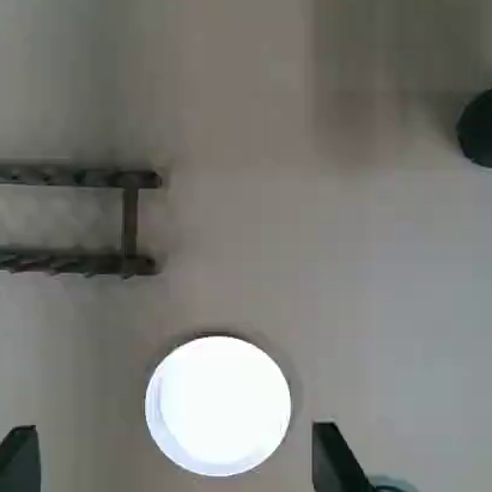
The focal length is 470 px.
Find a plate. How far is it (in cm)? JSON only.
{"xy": [217, 405], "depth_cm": 60.4}
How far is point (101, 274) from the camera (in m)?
0.59
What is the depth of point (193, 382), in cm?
60.1
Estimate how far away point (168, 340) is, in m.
0.60
